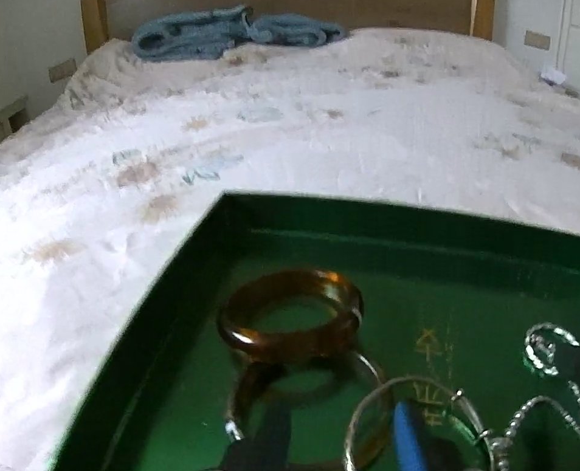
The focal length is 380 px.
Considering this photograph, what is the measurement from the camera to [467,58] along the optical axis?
42.67 inches

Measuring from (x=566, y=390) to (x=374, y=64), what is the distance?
3.445 ft

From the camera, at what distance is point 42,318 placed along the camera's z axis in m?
0.22

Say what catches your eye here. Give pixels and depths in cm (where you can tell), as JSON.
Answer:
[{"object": "thin silver hoop", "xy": [361, 466]}, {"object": "shallow green tray", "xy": [148, 326], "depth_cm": 18.3}, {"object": "bed", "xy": [288, 144], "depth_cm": 43.9}]

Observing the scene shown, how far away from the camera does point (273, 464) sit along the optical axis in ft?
0.27

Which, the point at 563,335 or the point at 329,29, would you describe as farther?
the point at 329,29

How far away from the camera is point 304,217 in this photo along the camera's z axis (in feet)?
0.86

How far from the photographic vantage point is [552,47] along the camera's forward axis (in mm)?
1450

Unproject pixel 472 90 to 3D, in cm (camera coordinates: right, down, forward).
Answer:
(39.4, -35.2, 74.0)

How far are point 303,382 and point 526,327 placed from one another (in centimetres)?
13.6

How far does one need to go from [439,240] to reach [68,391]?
0.834 ft

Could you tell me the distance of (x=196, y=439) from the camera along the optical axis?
0.485 ft

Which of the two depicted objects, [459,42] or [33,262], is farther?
[459,42]

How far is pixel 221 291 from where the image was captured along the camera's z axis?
0.756 ft

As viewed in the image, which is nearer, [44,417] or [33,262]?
[44,417]

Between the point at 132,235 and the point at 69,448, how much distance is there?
204mm

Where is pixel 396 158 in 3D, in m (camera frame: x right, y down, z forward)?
(0.110, -0.085, 0.385)

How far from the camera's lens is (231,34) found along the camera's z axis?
3.789ft
